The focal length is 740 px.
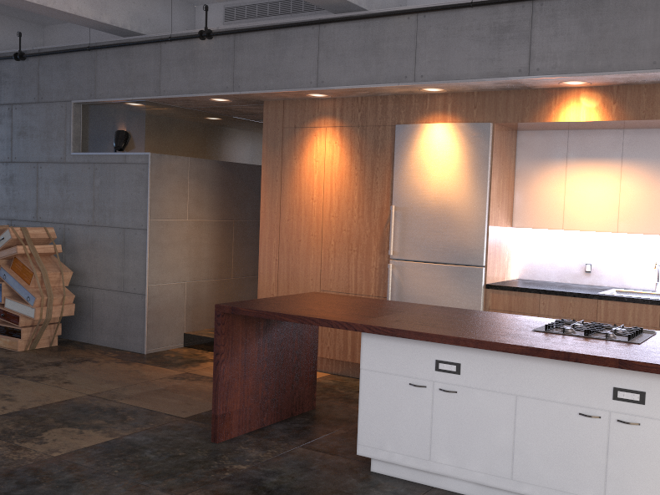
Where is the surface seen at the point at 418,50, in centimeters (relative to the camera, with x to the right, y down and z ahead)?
(74, -164, 614)

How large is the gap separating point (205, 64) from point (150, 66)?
769 mm

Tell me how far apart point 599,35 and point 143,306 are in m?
5.33

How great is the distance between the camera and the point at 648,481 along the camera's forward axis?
3.62 meters

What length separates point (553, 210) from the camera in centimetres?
655

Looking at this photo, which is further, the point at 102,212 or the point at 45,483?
the point at 102,212

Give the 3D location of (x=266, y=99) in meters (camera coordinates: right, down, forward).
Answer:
(-0.64, -1.50, 7.63)

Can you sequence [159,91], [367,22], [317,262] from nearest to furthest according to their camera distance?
1. [367,22]
2. [317,262]
3. [159,91]

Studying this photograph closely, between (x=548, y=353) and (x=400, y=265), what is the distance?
10.0ft

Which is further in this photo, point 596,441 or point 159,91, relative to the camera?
point 159,91

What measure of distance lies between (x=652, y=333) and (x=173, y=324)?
5495mm

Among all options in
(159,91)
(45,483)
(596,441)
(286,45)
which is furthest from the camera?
(159,91)

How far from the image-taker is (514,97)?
6.18 m

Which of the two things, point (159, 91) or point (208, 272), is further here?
point (208, 272)

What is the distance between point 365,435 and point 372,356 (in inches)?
19.9

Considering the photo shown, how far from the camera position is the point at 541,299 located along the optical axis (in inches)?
239

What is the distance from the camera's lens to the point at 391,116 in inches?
270

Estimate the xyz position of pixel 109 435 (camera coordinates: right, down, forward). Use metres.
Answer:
(-1.53, 1.31, 5.31)

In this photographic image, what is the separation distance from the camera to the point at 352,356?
7173 millimetres

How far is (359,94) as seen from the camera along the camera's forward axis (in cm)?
694

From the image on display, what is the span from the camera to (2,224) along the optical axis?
951 cm

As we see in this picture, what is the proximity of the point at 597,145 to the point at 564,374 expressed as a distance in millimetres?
3104

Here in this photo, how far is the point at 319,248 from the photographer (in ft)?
24.2
